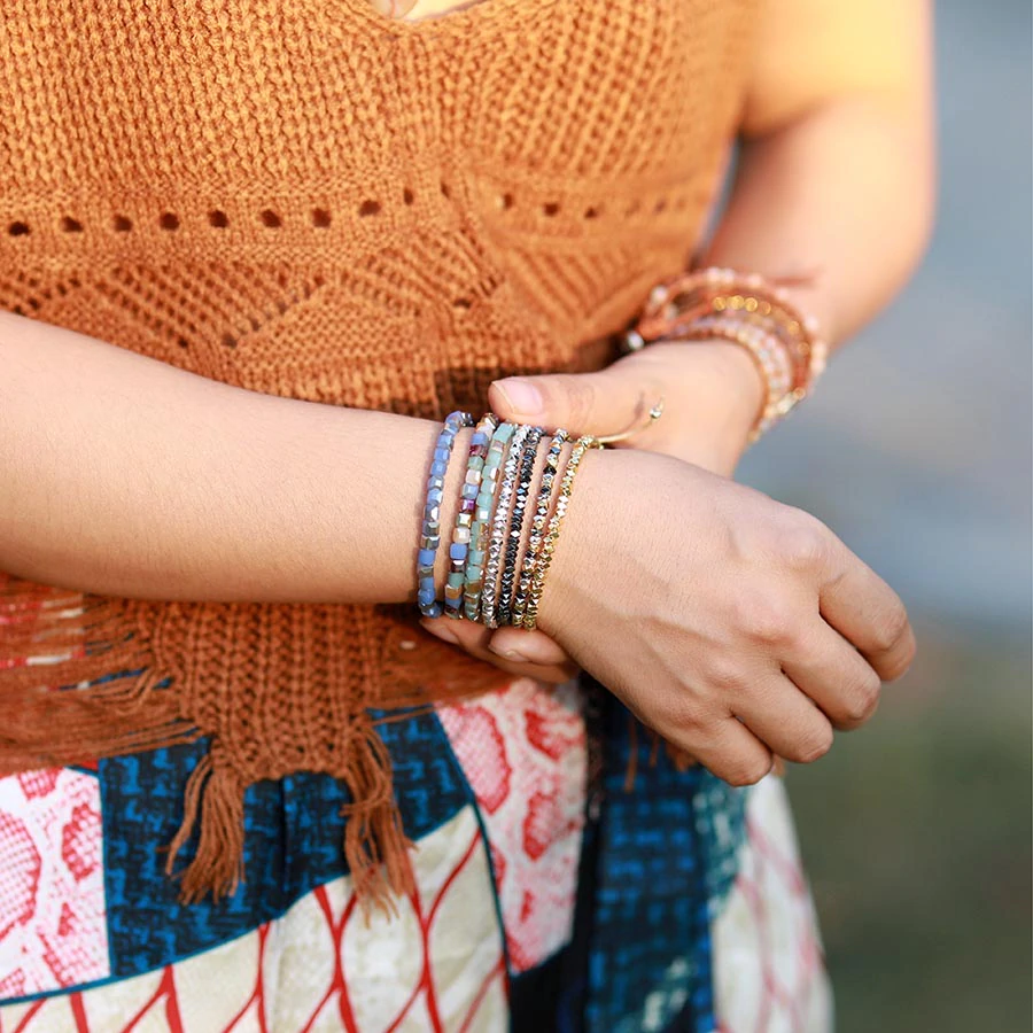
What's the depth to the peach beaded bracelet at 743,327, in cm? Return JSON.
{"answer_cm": 61.3}
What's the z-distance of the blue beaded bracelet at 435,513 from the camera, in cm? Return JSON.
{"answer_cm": 49.8}
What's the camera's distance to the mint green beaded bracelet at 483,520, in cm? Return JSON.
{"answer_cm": 50.0}
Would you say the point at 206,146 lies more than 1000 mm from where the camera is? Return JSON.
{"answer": false}
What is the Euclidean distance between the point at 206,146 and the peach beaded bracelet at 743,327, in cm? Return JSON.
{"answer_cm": 20.1}
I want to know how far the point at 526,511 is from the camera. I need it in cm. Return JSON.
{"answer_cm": 50.2}
